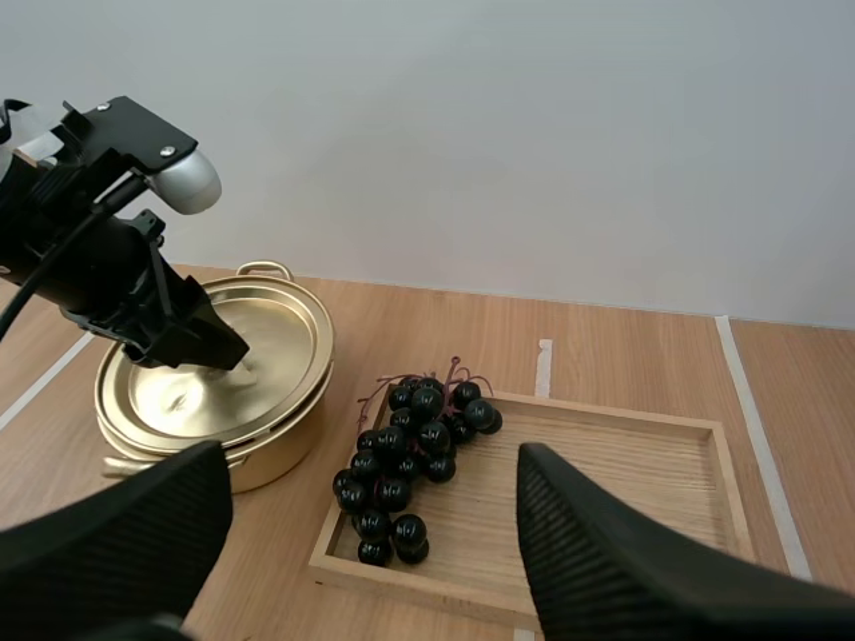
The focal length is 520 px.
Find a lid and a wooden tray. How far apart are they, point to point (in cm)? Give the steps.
Lid: pixel (162, 410), depth ≈ 35.1 cm
Wooden tray: pixel (663, 464), depth ≈ 36.9 cm
Difference in the image plane ≈ 35.1 cm
Depth difference = 36.9 - 35.1 = 1.8 cm
Total distance = √(difference in the image plane² + depth difference²) = √(35.1² + 1.8²) = 35.1 cm
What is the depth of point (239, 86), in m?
0.44
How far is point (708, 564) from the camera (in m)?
0.07
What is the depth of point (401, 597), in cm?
31.2
